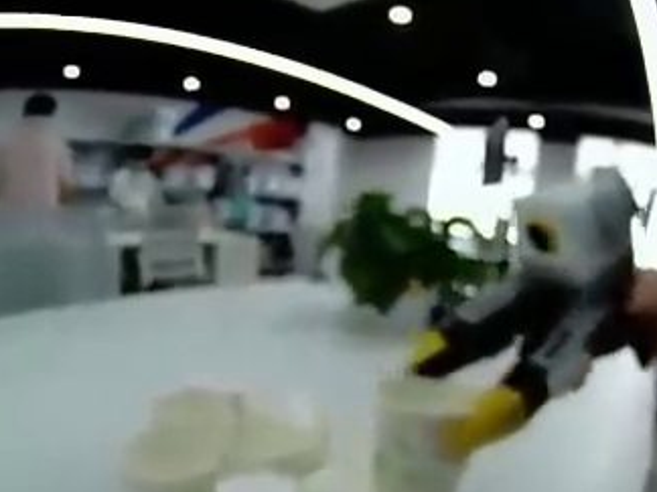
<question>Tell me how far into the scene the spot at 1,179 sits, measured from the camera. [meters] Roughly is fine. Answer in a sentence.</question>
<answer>It's 1.9 m away.</answer>
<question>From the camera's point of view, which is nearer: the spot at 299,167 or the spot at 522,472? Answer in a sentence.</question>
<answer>The spot at 522,472 is closer to the camera.</answer>
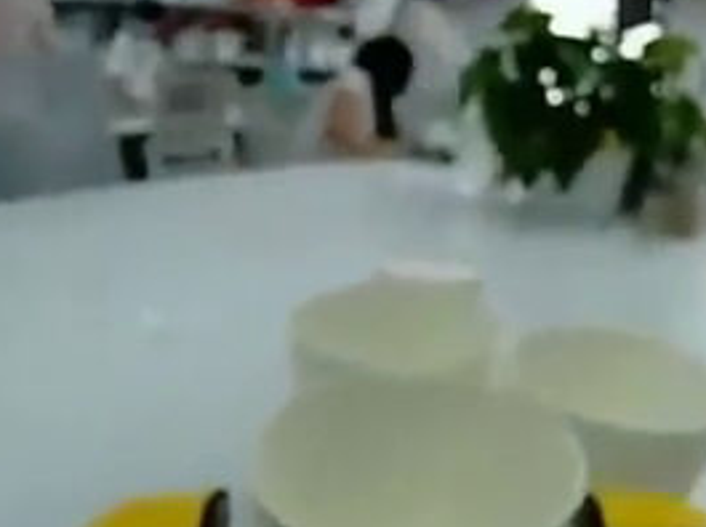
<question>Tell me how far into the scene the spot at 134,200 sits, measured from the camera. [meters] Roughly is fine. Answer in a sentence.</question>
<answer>It's 0.8 m away.</answer>
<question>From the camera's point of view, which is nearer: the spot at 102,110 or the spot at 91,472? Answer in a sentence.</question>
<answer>The spot at 91,472 is closer to the camera.</answer>
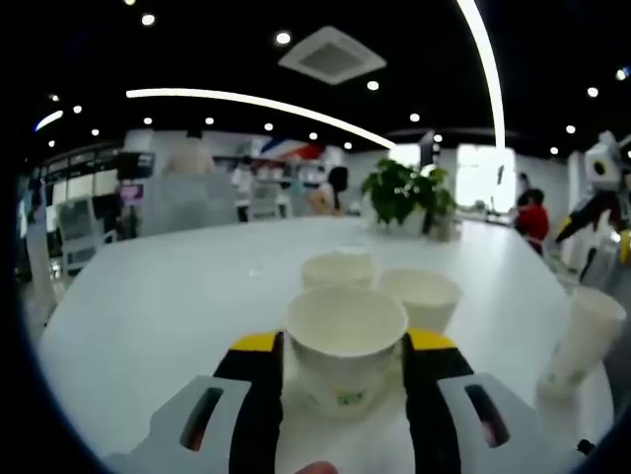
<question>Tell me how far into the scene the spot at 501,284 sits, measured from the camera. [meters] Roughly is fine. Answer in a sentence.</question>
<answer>It's 0.3 m away.</answer>
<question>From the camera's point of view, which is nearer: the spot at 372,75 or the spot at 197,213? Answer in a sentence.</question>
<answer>The spot at 197,213 is closer to the camera.</answer>
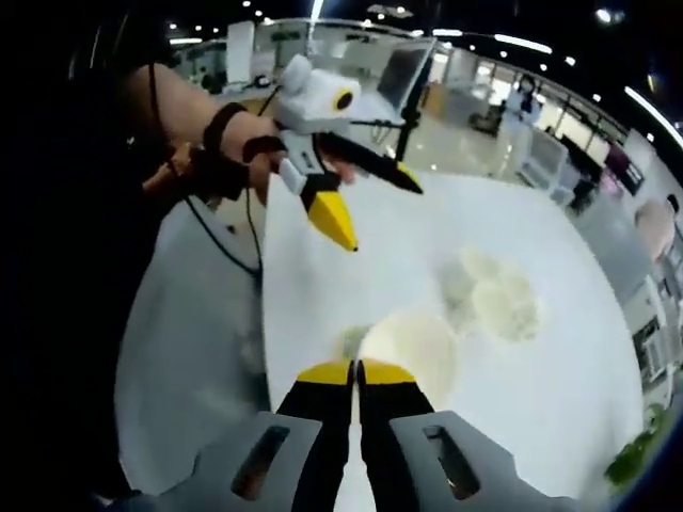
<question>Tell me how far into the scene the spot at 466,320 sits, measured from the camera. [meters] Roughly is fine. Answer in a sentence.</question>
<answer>It's 0.3 m away.</answer>
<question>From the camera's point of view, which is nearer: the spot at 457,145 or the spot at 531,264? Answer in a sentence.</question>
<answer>The spot at 531,264 is closer to the camera.</answer>
